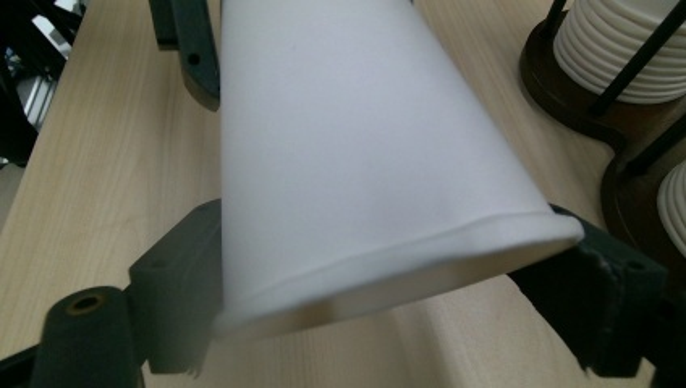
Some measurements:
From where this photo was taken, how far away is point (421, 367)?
roughly 0.143m

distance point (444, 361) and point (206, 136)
roughly 0.175m

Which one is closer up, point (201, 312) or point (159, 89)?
point (201, 312)

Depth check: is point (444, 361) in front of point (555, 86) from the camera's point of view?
yes

